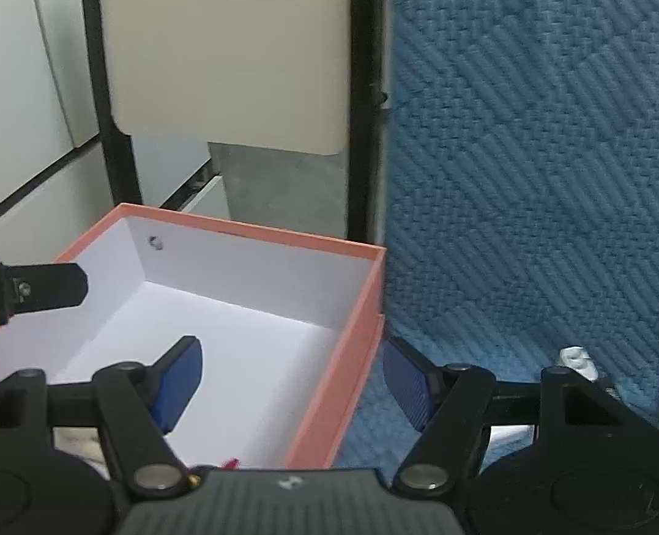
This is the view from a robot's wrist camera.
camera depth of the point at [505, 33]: 28.8 centimeters
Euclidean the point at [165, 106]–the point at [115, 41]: 10.2 centimeters
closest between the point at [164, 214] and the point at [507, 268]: the point at [507, 268]
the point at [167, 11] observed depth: 38.9 centimeters
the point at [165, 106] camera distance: 45.5 centimeters
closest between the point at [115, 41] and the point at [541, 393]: the point at [541, 393]
